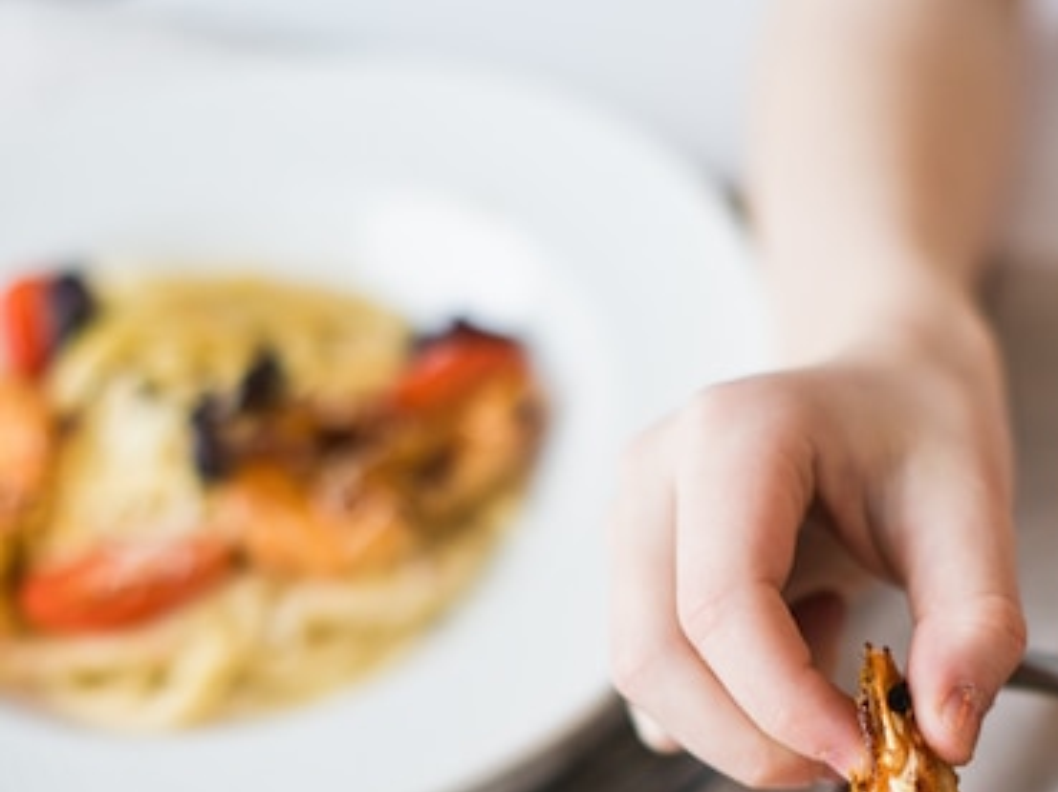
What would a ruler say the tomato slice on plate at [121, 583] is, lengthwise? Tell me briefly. Best guess, 1.9 in.
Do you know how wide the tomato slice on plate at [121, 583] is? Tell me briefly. I'd estimate 0.7 in.
